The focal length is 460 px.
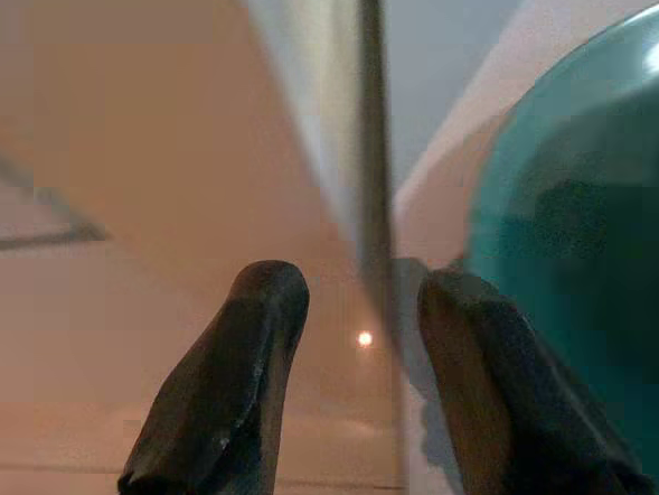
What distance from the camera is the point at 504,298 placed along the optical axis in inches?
3.10

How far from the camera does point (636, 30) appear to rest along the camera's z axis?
0.15 m

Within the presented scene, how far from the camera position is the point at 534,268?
143 millimetres

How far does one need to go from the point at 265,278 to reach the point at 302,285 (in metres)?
0.01

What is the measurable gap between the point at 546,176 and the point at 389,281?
0.07 metres

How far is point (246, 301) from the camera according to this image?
7.6 cm

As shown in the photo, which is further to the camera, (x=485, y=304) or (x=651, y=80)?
(x=651, y=80)

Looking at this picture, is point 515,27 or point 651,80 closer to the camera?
point 651,80

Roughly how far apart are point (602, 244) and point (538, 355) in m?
0.10

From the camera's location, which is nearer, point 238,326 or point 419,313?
point 238,326

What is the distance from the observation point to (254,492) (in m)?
0.06

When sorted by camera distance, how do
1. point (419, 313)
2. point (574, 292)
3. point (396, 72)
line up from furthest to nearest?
1. point (396, 72)
2. point (574, 292)
3. point (419, 313)

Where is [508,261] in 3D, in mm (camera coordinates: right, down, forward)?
(55, 4, 141)

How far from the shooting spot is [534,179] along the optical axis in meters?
0.15

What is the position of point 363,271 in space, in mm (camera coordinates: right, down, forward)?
(13, 9, 178)

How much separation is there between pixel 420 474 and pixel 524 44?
7.47 inches

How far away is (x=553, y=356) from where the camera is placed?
67 millimetres

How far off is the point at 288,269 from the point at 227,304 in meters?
0.02

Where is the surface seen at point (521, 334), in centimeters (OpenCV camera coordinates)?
(2.9, 1.3, 6.9)

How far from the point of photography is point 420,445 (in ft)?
0.51

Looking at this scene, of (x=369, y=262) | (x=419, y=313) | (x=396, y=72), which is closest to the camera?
(x=419, y=313)

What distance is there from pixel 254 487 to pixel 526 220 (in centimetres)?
11.8

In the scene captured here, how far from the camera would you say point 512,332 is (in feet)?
0.23
